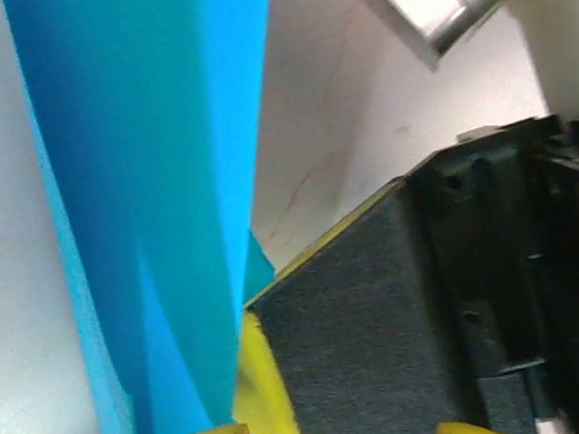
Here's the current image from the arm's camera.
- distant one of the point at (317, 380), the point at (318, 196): the point at (318, 196)
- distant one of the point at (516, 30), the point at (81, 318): the point at (516, 30)
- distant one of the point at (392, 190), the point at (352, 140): the point at (352, 140)
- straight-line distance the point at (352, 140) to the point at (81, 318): 93 mm
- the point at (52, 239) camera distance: 127 mm
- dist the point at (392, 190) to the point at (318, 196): 69 mm
